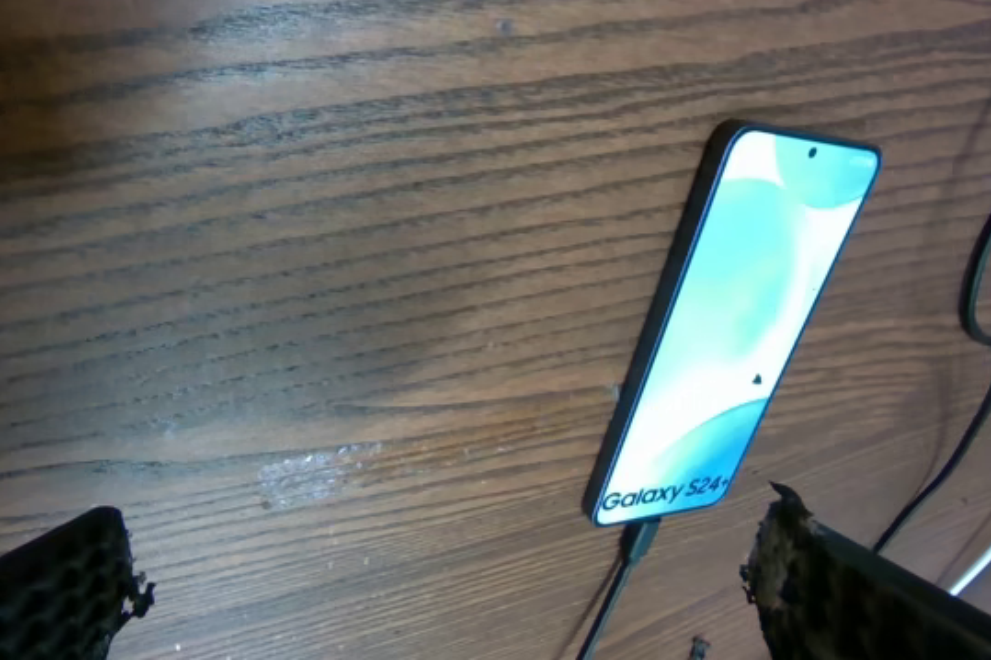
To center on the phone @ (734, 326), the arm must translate right.
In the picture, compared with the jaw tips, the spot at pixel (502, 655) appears lower.
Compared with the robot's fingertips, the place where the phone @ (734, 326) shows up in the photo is higher.
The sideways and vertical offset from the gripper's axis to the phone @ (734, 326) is 112 mm right and 20 mm down.
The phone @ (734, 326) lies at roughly 214 mm from the camera.
